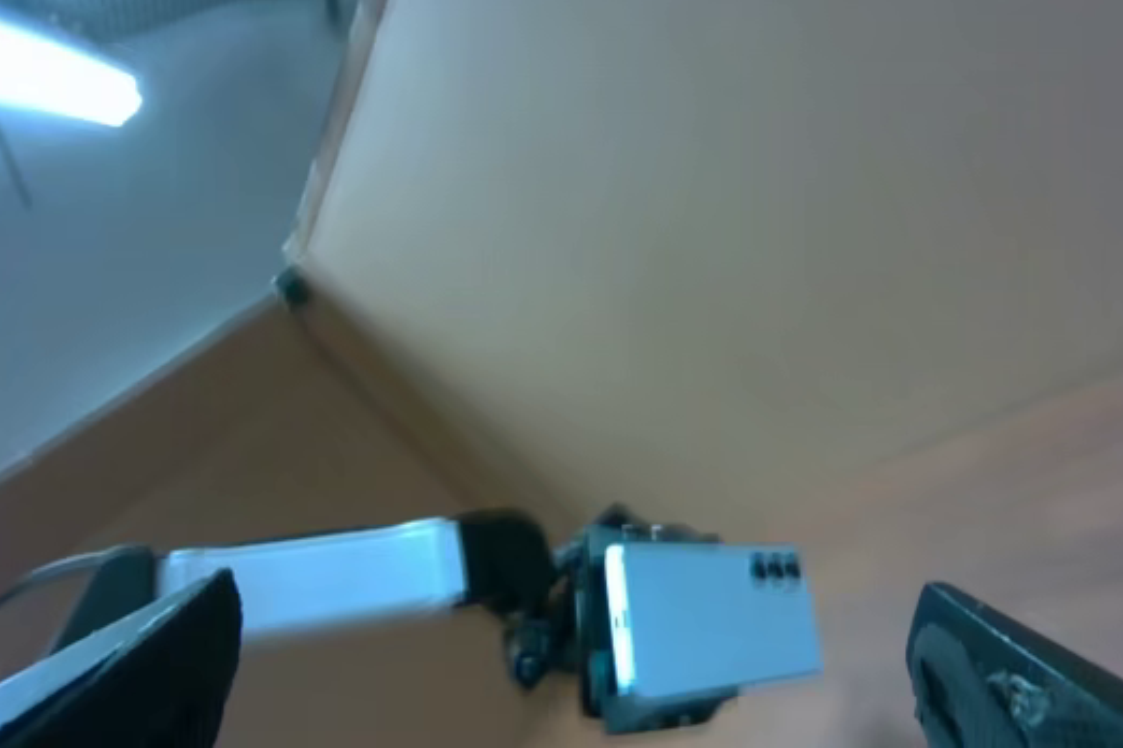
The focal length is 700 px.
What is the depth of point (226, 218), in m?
2.37
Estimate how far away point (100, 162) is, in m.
2.26
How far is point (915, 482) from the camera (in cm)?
68.1
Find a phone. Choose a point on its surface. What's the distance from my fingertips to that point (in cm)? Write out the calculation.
Where the fingertips would meet: at (574, 615), depth ≈ 9.5 cm
Phone: at (708, 600), depth ≈ 35.9 cm
Forward = object depth - fingertip depth = 35.9 - 9.5 = 26.4 cm
Right of the fingertips ≈ 6.8 cm
Down from the fingertips ≈ 9.0 cm
Distance = √(forward² + right² + down²) = √(26.4² + 6.8² + 9.0²) = 28.7 cm
